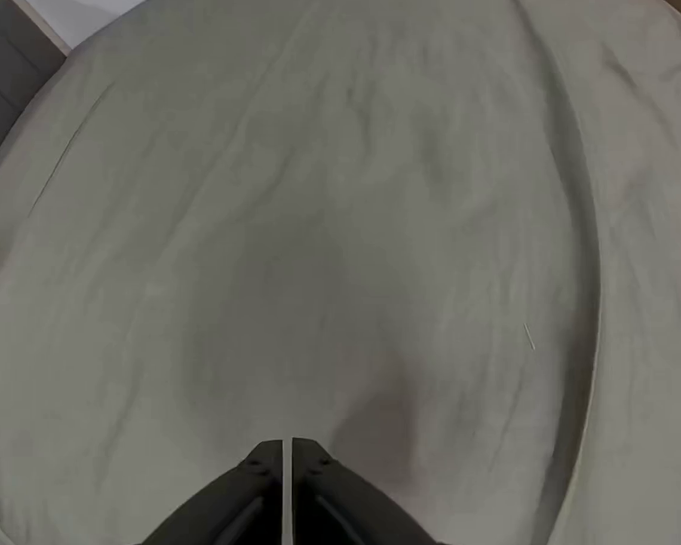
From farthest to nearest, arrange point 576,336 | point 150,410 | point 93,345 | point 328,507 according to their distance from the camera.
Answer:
point 93,345, point 150,410, point 576,336, point 328,507

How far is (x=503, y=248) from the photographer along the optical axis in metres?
0.150

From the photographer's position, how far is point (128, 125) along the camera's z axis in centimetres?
28.3

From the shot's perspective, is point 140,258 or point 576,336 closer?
point 576,336

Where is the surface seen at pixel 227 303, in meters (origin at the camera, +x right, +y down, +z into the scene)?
(-0.057, 0.016, 0.165)

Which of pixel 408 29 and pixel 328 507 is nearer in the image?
pixel 328 507

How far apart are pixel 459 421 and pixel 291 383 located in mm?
73

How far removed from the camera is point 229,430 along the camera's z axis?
5.37 inches

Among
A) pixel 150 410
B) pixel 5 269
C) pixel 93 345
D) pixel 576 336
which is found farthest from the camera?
pixel 5 269

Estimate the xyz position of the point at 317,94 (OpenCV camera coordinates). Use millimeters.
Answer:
(-13, -128, 225)

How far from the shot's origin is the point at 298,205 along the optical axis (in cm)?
18.3

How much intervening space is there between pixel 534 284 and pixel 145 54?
547mm

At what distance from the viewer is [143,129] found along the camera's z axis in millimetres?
268

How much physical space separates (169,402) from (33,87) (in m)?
1.121

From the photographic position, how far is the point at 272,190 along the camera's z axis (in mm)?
192

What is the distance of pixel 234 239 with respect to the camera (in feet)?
0.598

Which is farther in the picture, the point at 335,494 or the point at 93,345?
the point at 93,345

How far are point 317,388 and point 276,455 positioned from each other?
1.97 inches

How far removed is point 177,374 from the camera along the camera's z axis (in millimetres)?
153

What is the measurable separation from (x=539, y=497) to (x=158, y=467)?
0.176 meters

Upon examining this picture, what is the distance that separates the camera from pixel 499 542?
0.097m

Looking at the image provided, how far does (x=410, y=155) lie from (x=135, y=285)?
0.599 feet

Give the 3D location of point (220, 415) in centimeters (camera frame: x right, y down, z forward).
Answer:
(-5.4, 6.6, 14.0)
